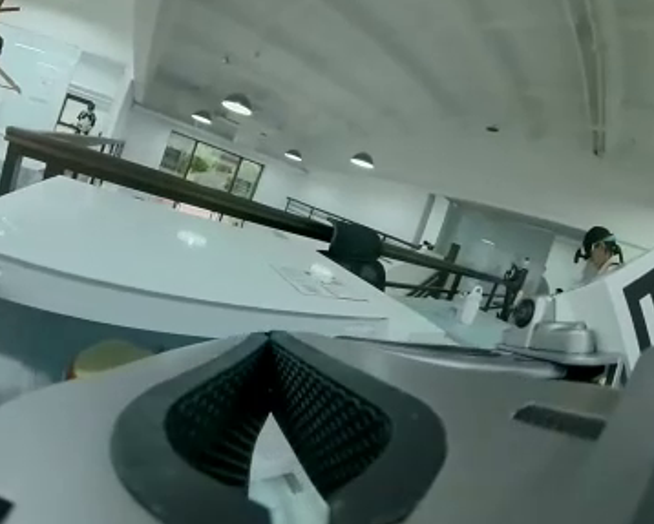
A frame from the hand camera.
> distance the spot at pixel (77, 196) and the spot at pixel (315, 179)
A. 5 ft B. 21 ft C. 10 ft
B
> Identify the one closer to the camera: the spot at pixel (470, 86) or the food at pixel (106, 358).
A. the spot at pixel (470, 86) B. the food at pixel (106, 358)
B
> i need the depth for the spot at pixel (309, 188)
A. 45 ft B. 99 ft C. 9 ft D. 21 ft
D
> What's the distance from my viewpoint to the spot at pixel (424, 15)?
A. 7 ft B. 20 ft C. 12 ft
A
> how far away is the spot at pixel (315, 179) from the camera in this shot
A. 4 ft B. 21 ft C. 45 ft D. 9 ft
B
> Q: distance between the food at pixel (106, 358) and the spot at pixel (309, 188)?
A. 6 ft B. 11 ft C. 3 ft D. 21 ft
D
